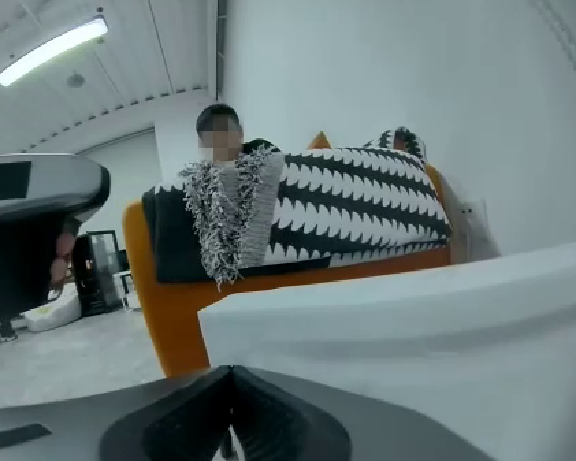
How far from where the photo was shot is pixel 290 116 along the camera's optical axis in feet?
3.75

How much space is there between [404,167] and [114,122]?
371.1 centimetres

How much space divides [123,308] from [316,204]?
103.30 inches

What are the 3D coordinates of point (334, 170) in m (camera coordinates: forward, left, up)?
(0.333, -0.074, 0.094)

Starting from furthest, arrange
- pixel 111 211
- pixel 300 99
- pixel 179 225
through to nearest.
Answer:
1. pixel 111 211
2. pixel 300 99
3. pixel 179 225

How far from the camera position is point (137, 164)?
97.21 inches

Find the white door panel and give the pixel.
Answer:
(459, 323)

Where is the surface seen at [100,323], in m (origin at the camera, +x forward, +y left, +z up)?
(1.314, 1.768, -0.853)

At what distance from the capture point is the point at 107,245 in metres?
2.03

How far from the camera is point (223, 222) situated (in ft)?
0.81

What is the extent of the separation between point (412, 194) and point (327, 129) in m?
0.64

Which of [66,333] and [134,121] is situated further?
[134,121]

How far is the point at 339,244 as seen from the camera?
28.8cm

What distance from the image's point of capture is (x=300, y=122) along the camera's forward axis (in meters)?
1.06

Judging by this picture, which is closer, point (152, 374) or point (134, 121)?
point (152, 374)

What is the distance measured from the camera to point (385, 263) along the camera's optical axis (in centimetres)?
35.2

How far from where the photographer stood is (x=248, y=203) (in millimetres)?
268

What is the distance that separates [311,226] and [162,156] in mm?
3019
